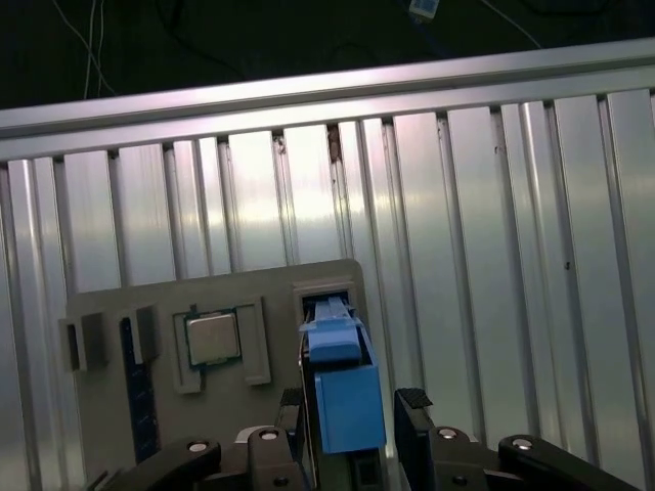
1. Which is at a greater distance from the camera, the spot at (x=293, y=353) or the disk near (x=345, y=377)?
the spot at (x=293, y=353)
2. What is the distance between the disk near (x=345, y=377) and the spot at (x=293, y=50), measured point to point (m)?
1.161 m
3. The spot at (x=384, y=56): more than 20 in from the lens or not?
yes
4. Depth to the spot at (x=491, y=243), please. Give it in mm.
295 mm
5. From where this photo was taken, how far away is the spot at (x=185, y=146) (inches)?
11.5 in
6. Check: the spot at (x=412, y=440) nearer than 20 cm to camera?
yes
